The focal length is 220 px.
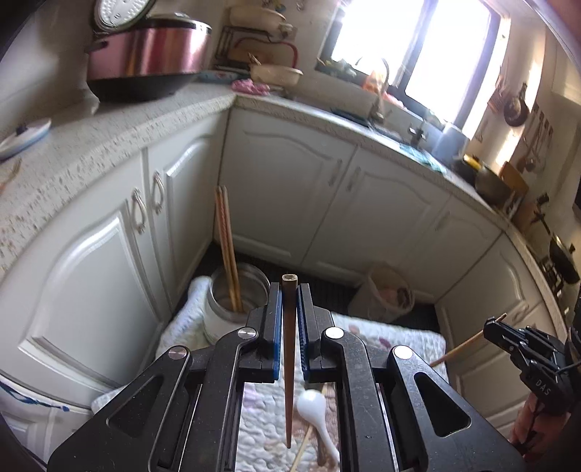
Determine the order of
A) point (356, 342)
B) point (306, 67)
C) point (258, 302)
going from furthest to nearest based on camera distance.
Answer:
point (306, 67) → point (258, 302) → point (356, 342)

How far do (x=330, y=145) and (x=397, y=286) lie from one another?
736 mm

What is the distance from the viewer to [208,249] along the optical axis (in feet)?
3.460

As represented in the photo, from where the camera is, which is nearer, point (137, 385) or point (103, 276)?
point (137, 385)

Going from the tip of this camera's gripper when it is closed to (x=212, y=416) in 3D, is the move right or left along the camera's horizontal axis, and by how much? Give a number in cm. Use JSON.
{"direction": "left", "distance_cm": 1.9}

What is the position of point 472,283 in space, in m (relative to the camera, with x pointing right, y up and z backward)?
(1.031, -0.255, -0.911)

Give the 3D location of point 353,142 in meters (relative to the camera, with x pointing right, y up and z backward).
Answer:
(0.223, 0.316, -0.678)

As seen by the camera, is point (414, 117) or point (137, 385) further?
point (414, 117)

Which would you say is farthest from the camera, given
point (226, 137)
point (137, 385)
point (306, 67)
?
point (306, 67)

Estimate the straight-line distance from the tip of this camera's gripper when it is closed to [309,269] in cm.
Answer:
100.4

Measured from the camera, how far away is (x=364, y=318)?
91.8 centimetres

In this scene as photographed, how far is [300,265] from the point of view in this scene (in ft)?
3.653

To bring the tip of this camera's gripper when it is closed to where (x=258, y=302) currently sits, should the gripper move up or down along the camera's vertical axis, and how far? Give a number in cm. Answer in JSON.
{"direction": "down", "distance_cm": 5.4}

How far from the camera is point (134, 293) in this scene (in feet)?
1.412

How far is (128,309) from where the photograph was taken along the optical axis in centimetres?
41.0

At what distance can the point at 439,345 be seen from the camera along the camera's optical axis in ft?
1.417

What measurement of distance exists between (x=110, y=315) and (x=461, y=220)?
49.53 inches

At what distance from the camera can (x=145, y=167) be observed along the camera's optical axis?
13.83 inches

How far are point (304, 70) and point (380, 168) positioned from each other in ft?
2.433

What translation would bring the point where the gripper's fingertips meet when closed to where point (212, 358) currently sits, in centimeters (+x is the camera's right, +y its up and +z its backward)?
(-2.6, -0.7, 6.4)

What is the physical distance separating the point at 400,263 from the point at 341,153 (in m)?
0.627

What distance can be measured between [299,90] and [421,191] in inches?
32.66

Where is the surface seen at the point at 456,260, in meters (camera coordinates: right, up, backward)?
(0.896, -0.119, -0.928)

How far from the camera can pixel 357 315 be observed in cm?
96.8

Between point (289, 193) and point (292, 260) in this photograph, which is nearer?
point (289, 193)

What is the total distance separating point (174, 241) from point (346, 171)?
0.622 meters

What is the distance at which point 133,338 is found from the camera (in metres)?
0.443
